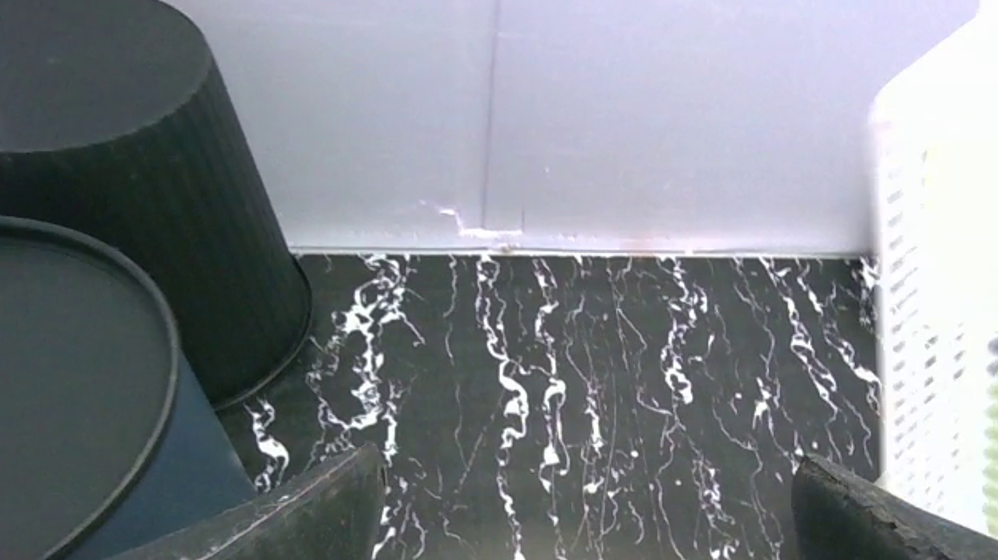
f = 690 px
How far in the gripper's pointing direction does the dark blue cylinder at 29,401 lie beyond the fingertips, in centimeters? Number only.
11.8
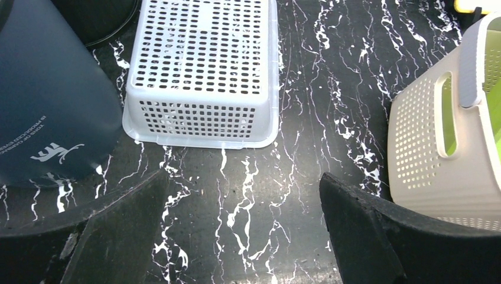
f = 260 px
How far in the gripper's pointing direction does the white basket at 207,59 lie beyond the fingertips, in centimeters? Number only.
24.3
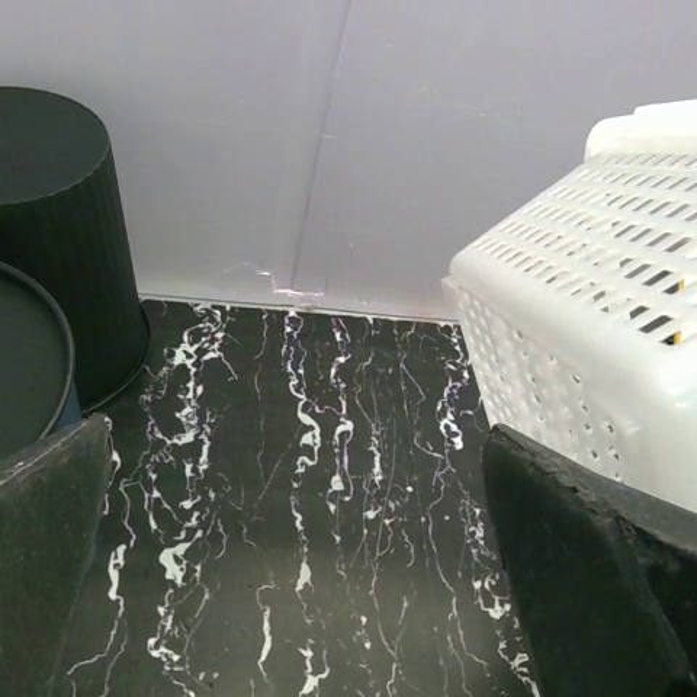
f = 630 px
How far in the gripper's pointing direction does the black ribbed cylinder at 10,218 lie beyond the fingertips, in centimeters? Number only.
31.7
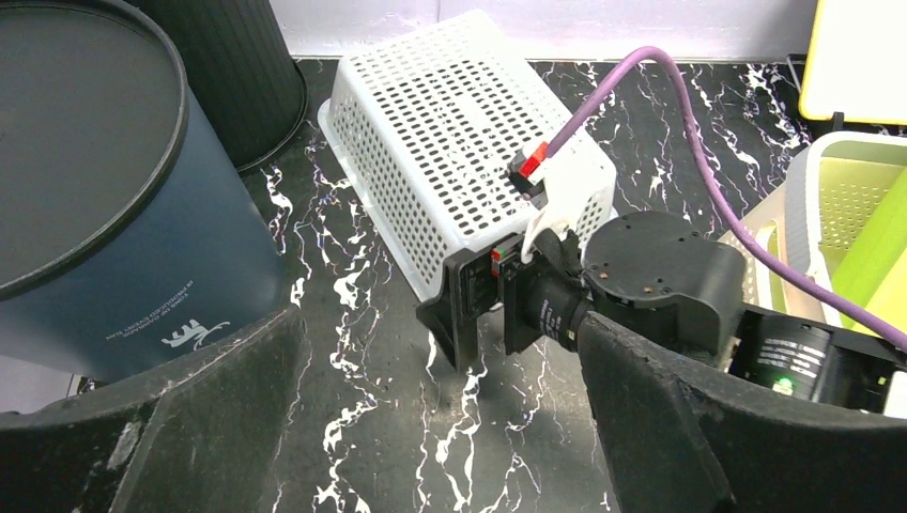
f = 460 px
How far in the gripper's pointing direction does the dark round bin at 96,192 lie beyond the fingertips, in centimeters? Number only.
10.8
